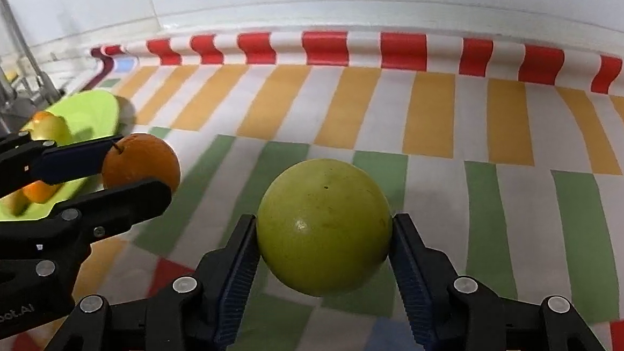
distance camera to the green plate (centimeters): 31.0
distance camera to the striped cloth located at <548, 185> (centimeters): 18.8
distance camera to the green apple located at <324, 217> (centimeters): 9.4
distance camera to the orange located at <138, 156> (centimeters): 13.0
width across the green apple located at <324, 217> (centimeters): 4.4
